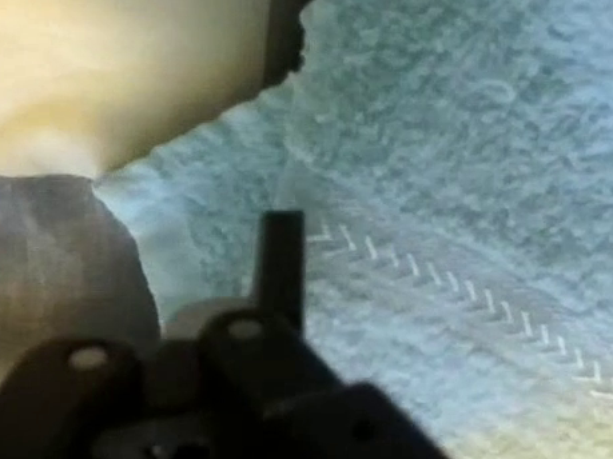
Query: Pixel <213, 11>: how much farther than pixel <289, 224>, in cm?
Result: 3.8
Query: Pixel <188, 92>: how much farther than pixel <142, 451>, in cm?
Result: 8.6
Query: I'd like the distance from the camera to pixel <504, 159>. Report lengths in cm.
Result: 17.5
Query: What is the direct line distance between pixel <142, 451> and pixel <504, 159>, in cm?
Result: 8.9
Query: What's the range from the camera to pixel <242, 180>, in cm?
Result: 20.0
